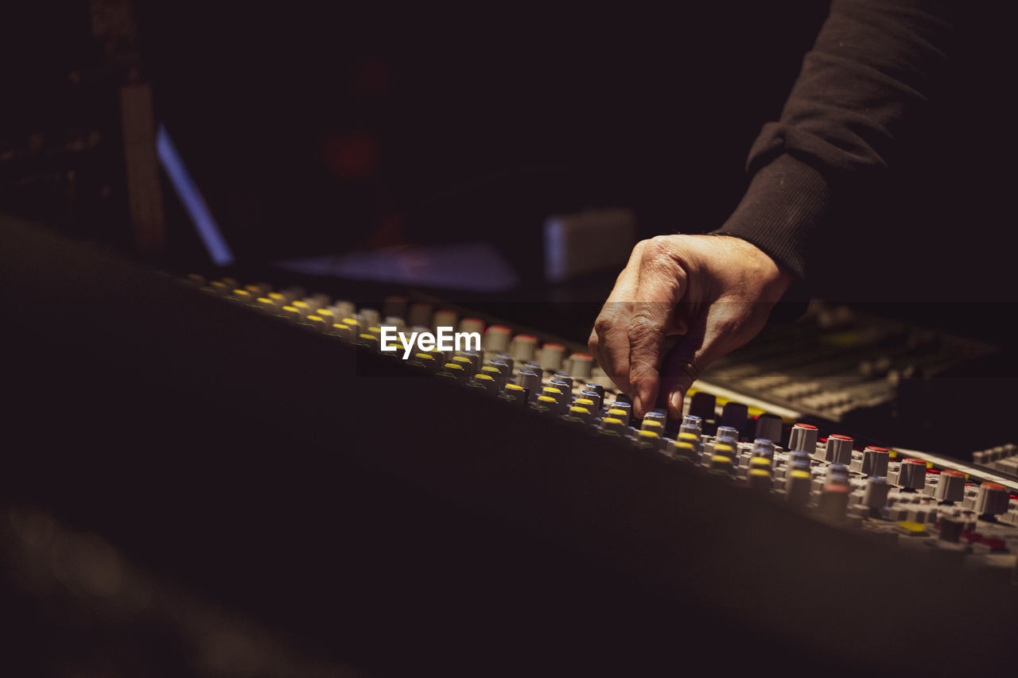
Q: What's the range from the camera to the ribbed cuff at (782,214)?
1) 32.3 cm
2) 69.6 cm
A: 2
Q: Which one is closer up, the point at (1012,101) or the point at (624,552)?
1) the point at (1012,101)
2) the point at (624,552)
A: 2
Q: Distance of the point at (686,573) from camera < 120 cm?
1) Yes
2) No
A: 1
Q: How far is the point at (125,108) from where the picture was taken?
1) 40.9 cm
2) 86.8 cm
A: 2
